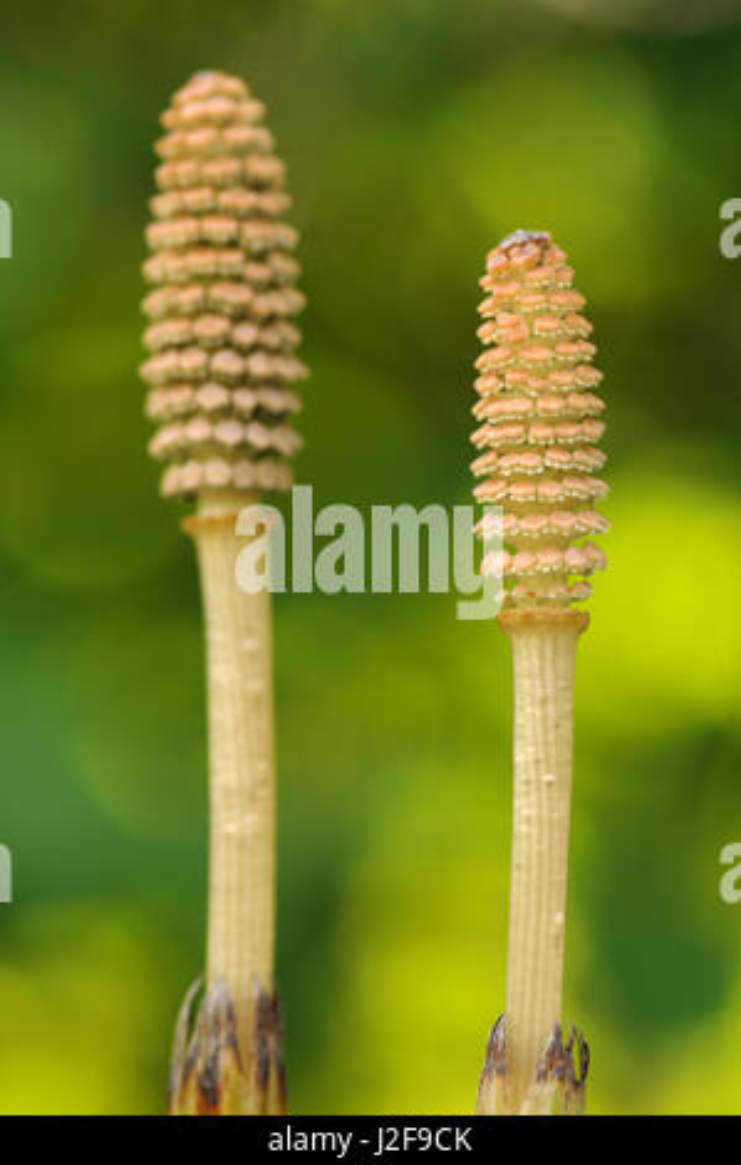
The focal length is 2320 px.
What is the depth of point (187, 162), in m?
0.152
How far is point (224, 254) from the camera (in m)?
0.150
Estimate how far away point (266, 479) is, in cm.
15.5
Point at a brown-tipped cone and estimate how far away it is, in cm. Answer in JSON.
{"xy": [221, 296], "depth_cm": 15.0}
